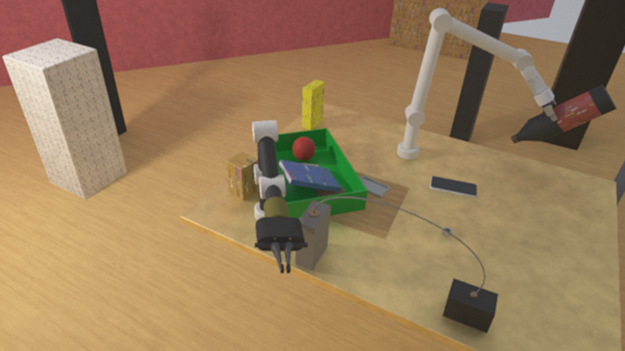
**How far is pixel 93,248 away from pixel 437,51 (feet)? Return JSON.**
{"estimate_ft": 6.1}

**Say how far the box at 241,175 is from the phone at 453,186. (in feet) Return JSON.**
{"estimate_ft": 2.3}

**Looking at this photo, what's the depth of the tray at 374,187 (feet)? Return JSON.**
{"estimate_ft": 4.8}

